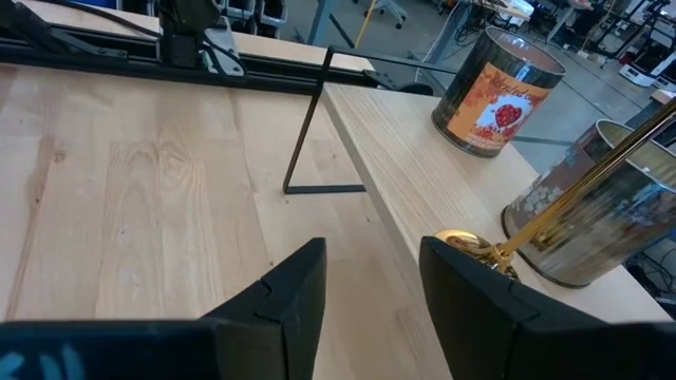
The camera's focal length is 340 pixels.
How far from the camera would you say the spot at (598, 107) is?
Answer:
Around 394.1 cm.
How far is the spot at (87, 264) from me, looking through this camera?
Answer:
Around 28.0 cm.
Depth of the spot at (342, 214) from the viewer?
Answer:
Around 41.8 cm.
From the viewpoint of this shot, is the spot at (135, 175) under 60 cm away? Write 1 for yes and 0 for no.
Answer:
1
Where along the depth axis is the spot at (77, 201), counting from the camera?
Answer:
Around 31.5 cm.
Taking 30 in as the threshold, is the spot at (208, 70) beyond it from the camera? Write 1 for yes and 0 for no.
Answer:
0
